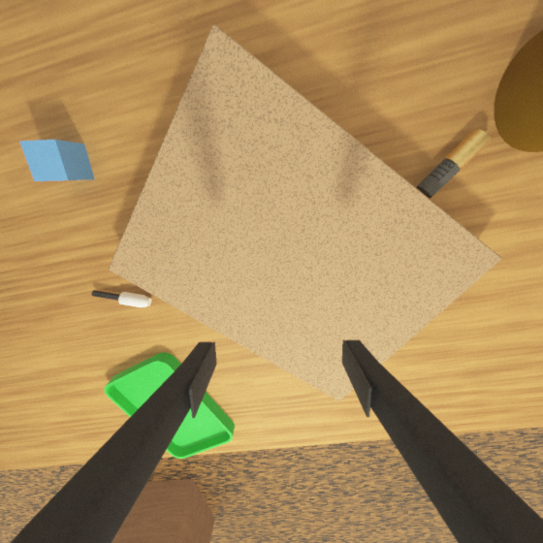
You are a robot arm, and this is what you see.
Seen from the wrist camera, the tray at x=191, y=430 sits off the gripper axis vertically, at 19.9 centimetres down.
For the jaws to reach the block at x=57, y=160, they need to travel 16.2 centimetres to the left, 11.4 centimetres up and 6.6 centimetres forward.
The separation between the fingertips and the plug measures 18.0 centimetres.
